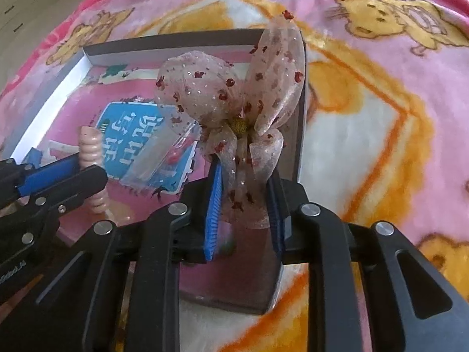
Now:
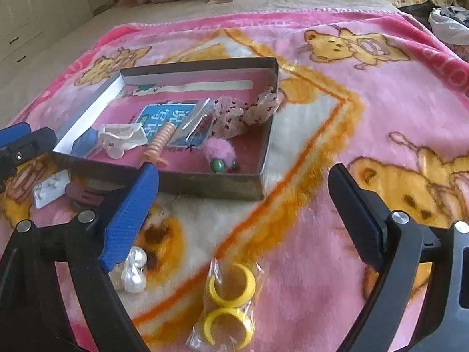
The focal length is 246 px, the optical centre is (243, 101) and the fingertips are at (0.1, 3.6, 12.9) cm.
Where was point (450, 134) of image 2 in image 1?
out of view
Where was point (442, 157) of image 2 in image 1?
out of view
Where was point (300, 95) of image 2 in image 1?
[336, 93]
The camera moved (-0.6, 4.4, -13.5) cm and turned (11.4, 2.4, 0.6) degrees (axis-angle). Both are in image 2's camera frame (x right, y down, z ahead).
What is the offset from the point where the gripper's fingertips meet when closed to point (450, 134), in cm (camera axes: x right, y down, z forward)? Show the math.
Same point in image 1: out of view, so can't triangulate
Estimated depth: about 22.0 cm
Right of the camera: about 25.5 cm
Down from the camera: about 4.0 cm
Offset = (right, down, depth) - fingertips = (25.5, 4.0, 22.0) - (0.1, 3.6, 12.9) = (25.4, 0.4, 9.1) cm
If I closed now, would that point be between the fingertips? no
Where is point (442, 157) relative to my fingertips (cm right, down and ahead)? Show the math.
Same point in image 1: out of view, so can't triangulate
Estimated depth: about 20.3 cm
Right of the camera: about 22.3 cm
Down from the camera: about 6.3 cm
Offset = (right, down, depth) - fingertips = (22.3, 6.3, 20.3) - (0.1, 3.6, 12.9) = (22.2, 2.7, 7.4) cm
If I closed now, would that point be between the fingertips? no
